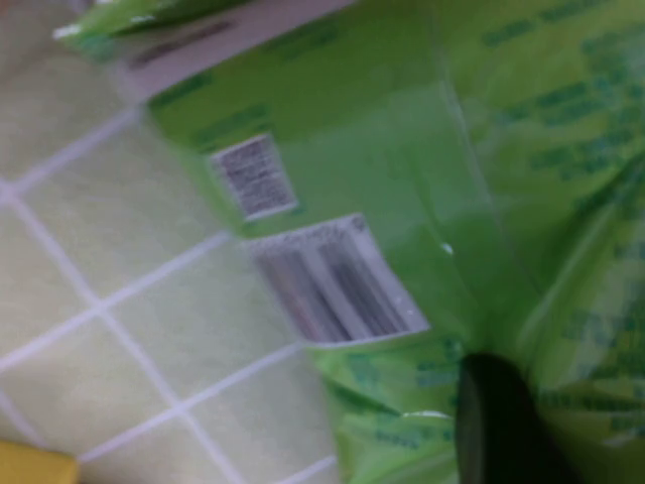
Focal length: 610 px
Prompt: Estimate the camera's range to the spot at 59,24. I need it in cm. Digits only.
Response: 15.2

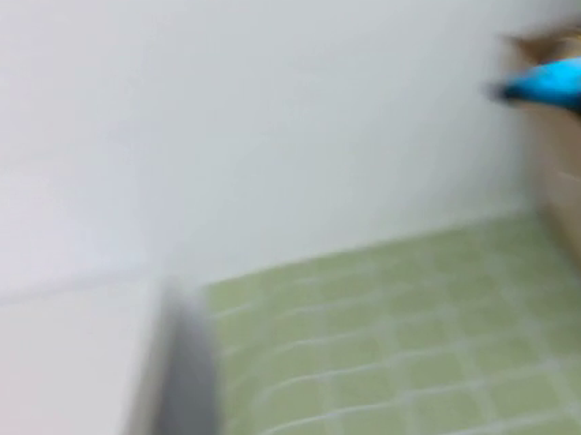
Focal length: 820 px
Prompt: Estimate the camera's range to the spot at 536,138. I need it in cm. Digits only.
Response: 59.9

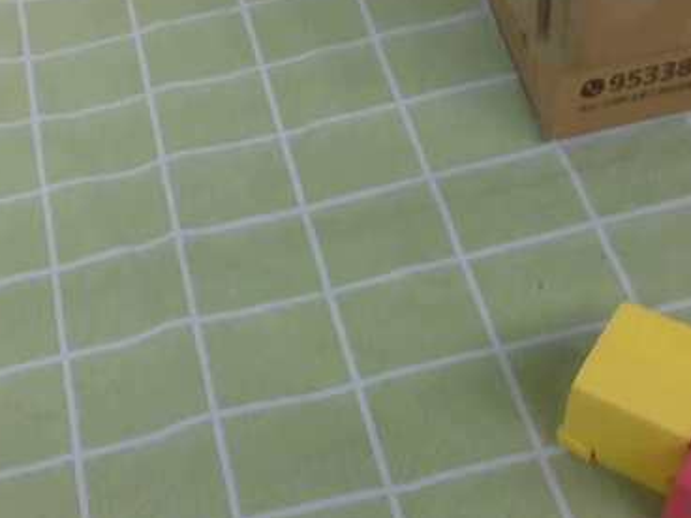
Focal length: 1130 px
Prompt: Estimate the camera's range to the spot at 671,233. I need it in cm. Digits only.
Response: 41.0

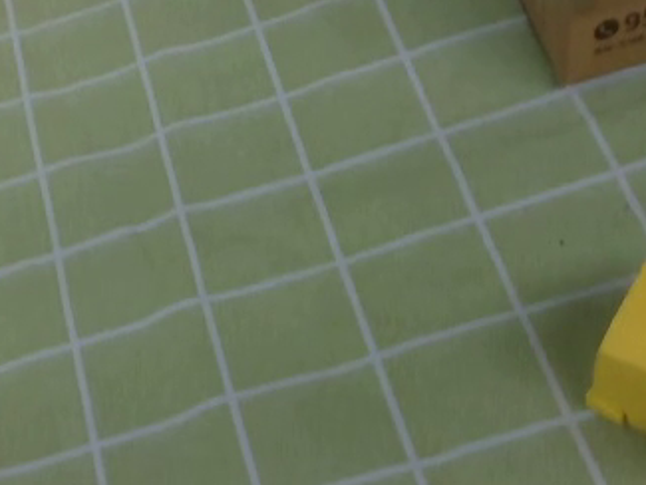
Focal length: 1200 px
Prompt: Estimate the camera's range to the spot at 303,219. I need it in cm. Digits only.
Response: 43.0

